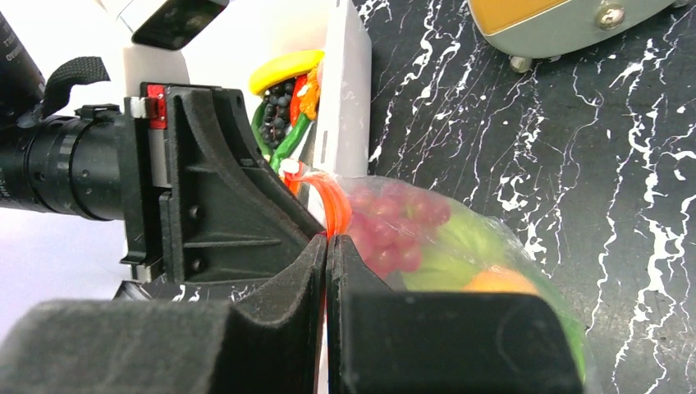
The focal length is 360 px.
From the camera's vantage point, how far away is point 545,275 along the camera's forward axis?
341mm

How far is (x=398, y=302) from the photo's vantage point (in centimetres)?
3.4

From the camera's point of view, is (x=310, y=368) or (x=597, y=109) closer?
(x=310, y=368)

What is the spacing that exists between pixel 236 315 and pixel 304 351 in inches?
1.84

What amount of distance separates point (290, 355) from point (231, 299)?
516 millimetres

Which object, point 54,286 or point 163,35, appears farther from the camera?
point 54,286

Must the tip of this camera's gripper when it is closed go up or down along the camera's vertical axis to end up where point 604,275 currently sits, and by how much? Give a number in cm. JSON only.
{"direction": "down", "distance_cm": 5.1}

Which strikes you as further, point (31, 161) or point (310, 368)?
point (31, 161)

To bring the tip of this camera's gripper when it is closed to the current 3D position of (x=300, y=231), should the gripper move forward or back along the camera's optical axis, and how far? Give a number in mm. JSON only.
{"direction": "forward", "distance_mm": 50}

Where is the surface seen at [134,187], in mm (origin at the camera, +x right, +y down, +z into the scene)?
(-101, -6, 167)

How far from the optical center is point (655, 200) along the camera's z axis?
319 mm

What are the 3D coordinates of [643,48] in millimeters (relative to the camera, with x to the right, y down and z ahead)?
(311, -160, 370)

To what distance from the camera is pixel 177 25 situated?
6.70 inches

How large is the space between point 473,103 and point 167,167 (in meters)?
0.385

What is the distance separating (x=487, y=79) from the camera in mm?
451

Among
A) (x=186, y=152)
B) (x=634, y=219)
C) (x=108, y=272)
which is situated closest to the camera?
(x=186, y=152)

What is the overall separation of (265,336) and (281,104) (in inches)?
22.65

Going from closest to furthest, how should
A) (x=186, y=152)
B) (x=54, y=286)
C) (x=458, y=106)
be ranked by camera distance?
(x=186, y=152)
(x=458, y=106)
(x=54, y=286)

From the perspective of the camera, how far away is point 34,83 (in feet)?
0.564

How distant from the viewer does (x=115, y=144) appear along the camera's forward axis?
0.588 feet

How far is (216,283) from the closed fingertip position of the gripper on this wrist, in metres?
0.080

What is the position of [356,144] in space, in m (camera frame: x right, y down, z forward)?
(0.010, -0.070, 0.439)

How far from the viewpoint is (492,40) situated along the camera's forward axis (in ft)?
1.200

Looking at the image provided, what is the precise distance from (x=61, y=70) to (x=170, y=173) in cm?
7.6

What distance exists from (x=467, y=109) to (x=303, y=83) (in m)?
0.272

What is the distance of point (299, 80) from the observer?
1.943ft

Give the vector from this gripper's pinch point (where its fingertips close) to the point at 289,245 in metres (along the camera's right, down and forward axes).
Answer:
(-0.024, 0.007, 0.043)
